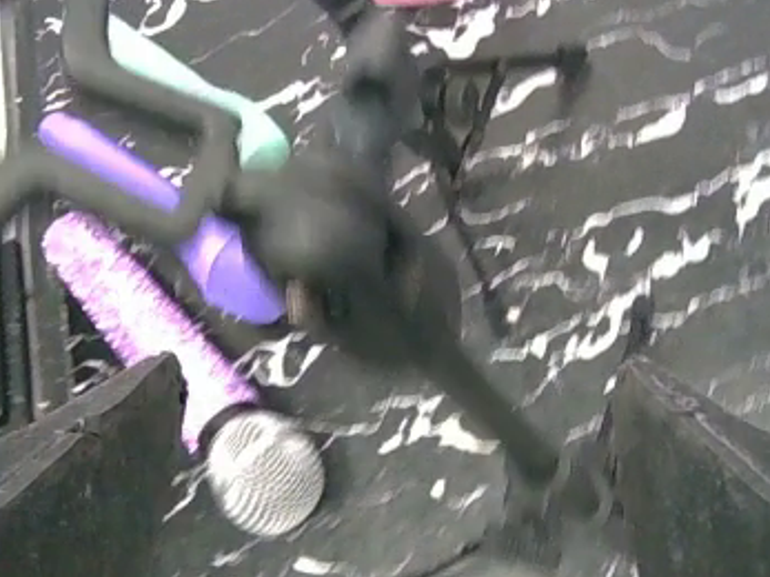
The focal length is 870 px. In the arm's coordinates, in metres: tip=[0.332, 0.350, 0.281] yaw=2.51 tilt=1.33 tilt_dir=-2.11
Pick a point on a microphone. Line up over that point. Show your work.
Microphone: at (265, 476)
Spot straight below the gripper: (612, 557)
Gap right in the image ≈ -0.145 m
Gap up in the image ≈ 0.036 m
Image right, in the arm's axes = (cos(yaw), sin(yaw)) = (cos(2.51), sin(2.51)) = (-0.807, 0.590)
Image up, in the arm's axes = (-sin(yaw), cos(yaw)) = (-0.590, -0.807)
Move = gap right * image right + gap up * image up = -0.145 * (-0.807, 0.590) + 0.036 * (-0.590, -0.807) = (0.096, -0.115) m
Goal = tip + move = (0.332, 0.350) + (0.096, -0.115) = (0.428, 0.235) m
Distance to move = sqrt(0.096^2 + (-0.115)^2) = 0.150 m
Already lined up (within 0.02 m)? 0.150 >= 0.02, so no
